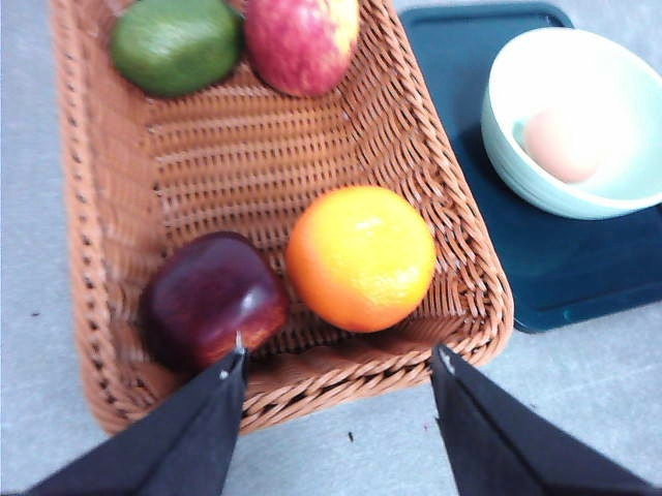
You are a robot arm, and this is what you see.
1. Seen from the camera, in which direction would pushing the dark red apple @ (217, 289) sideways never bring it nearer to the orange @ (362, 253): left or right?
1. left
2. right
1. left
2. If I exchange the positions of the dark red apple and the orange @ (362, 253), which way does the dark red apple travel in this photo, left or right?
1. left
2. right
2. right
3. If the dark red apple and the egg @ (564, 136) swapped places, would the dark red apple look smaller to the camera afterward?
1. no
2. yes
2. yes
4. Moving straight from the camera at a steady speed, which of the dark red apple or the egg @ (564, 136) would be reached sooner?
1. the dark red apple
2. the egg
1. the dark red apple
